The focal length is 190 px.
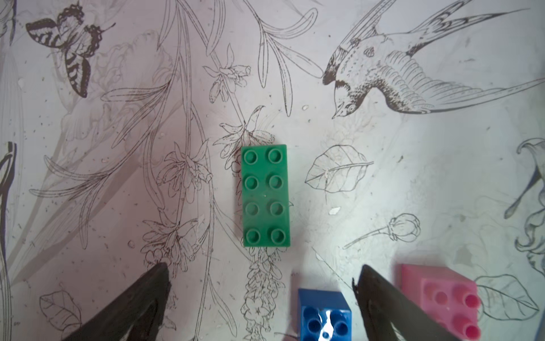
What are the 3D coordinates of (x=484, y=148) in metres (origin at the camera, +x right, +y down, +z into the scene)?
(0.156, -0.012, 0.134)

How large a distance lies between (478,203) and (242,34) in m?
0.21

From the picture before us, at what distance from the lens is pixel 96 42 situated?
0.17m

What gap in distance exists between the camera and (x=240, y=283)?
0.479ft

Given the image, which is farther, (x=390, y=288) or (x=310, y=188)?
(x=310, y=188)

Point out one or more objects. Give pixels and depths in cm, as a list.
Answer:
- blue brick [324,313]: 12.1 cm
- green brick [265,195]: 12.7 cm

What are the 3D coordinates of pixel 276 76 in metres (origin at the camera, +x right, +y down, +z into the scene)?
(0.010, -0.067, 0.151)

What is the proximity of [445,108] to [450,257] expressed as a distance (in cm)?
9.9

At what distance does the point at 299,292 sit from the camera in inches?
5.43

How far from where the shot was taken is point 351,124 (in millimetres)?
144

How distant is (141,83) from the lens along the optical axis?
0.531ft

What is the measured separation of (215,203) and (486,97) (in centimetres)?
21.1

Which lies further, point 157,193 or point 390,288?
point 157,193

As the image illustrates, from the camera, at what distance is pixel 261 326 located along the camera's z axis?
0.470 feet

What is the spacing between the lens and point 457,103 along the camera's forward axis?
5.41 inches

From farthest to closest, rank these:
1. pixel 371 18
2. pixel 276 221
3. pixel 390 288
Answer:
pixel 371 18 > pixel 276 221 > pixel 390 288

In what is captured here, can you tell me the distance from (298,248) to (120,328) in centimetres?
10.8

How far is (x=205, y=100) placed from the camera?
15.6 centimetres
